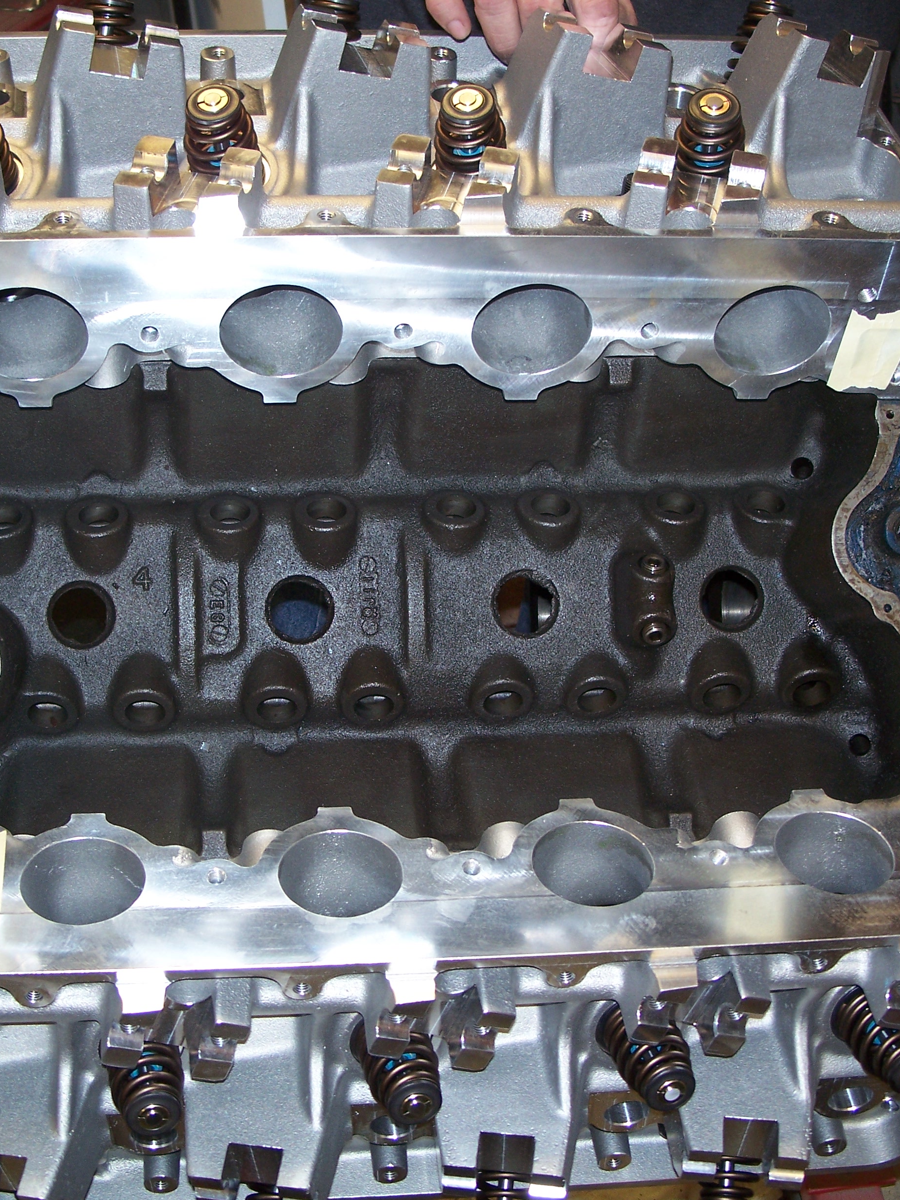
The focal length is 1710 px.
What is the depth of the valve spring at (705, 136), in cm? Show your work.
Edges: (712, 86), (712, 176)
Real span ≈ 4.6 cm
Apparent span = 176 - 86 = 90 px
Distance from the camera = focal length × real span / apparent span = 1710 × 4.6 / 90 = 87.4 cm
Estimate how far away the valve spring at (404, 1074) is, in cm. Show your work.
Edges: (361, 1022), (410, 1125)
Real span ≈ 5.6 cm
Apparent span = √((410 - 361)² + (1125 - 1022)²) = 114 px
Distance from the camera = focal length × real span / apparent span = 1710 × 5.6 / 114 = 84.0 cm
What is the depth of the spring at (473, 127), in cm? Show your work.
Edges: (469, 83), (469, 172)
Real span ≈ 4.6 cm
Apparent span = 172 - 83 = 89 px
Distance from the camera = focal length × real span / apparent span = 1710 × 4.6 / 89 = 88.4 cm
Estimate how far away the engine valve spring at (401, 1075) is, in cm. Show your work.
Edges: (360, 1022), (410, 1124)
Real span ≈ 5.6 cm
Apparent span = √((410 - 360)² + (1124 - 1022)²) = 114 px
Distance from the camera = focal length × real span / apparent span = 1710 × 5.6 / 114 = 84.0 cm
